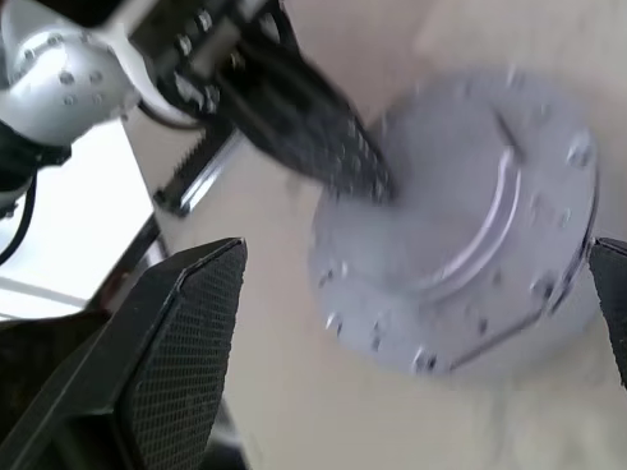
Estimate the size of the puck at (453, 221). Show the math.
Real size ≈ 9.1 cm
Edges: (452, 373), (455, 74)
Apparent size = √((455 − 452)² + (373 − 74)²) = 299 px
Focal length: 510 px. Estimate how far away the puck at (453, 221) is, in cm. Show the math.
Depth = focal length × real size / apparent size = 510 × 9.1 / 299 = 15.5 cm
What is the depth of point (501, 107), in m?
0.149
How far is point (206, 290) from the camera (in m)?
0.078
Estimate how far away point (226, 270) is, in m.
0.089
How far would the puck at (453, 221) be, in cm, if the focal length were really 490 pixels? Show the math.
Depth = focal length × real size / apparent size = 490 × 9.1 / 299 = 14.9 cm
